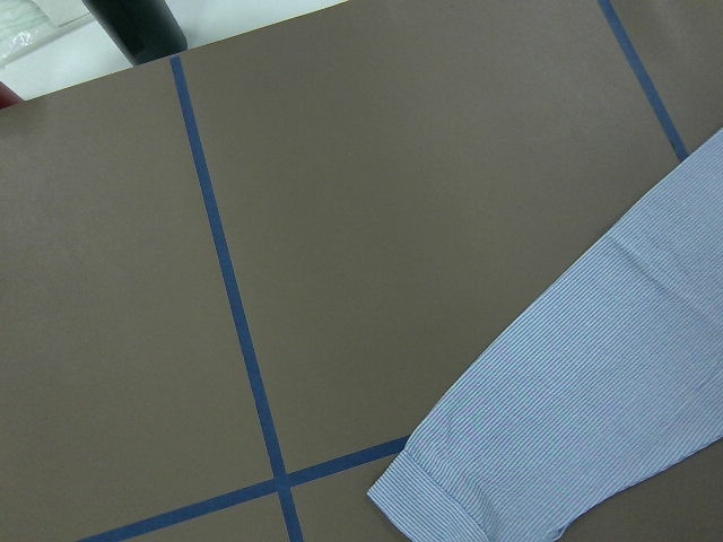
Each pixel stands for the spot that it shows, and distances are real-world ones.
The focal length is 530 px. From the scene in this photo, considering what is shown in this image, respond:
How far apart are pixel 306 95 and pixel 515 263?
0.242 m

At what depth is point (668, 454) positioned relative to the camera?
0.392 m

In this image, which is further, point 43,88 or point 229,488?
point 43,88

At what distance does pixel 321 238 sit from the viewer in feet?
1.479

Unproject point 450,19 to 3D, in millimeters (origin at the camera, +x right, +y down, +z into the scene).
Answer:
(83, -239, 494)

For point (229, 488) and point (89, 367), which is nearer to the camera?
point (229, 488)

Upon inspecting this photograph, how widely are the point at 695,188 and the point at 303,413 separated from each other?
1.232ft

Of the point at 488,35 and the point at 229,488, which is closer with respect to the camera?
the point at 229,488

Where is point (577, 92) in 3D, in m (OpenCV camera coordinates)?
(0.193, -0.163, 0.469)

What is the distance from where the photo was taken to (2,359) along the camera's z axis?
44.2cm

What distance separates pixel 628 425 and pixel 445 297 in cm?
16.8

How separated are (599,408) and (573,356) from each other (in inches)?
1.69

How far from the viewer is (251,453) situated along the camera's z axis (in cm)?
41.3

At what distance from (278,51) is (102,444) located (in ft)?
1.241

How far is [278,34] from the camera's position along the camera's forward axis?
1.644ft

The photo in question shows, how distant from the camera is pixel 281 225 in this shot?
45.6 centimetres

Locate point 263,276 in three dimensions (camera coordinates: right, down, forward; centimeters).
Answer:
(-8.3, 0.2, 44.6)

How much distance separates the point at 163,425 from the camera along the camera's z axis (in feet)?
1.383

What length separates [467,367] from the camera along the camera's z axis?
1.374 ft

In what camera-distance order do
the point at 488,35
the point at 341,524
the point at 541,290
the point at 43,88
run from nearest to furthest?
1. the point at 341,524
2. the point at 541,290
3. the point at 488,35
4. the point at 43,88

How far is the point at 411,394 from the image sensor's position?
416 mm

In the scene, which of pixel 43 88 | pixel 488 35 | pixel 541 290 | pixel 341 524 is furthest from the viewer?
pixel 43 88

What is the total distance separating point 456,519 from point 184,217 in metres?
0.332
